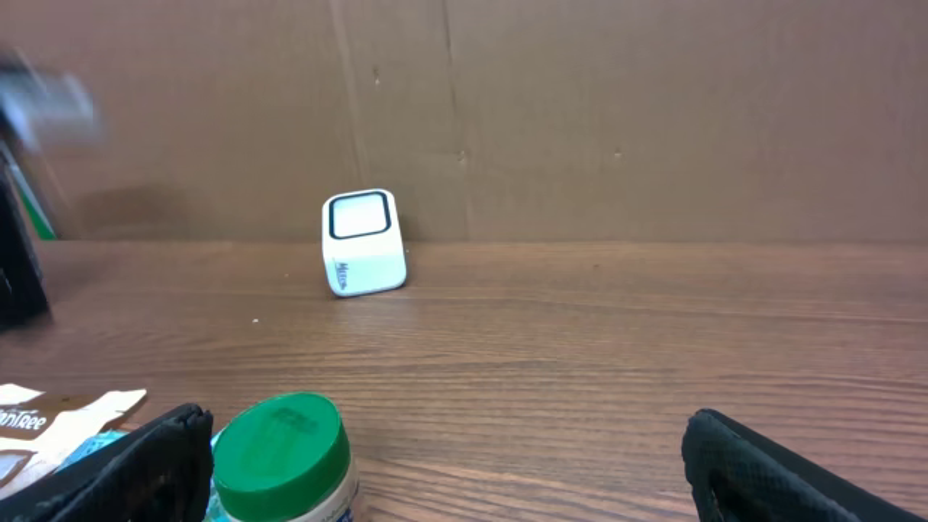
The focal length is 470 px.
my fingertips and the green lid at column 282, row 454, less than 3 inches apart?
No

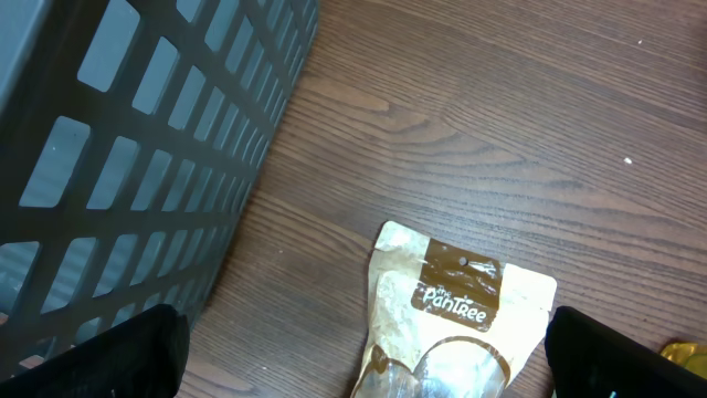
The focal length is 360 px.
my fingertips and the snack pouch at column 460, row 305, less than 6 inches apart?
No

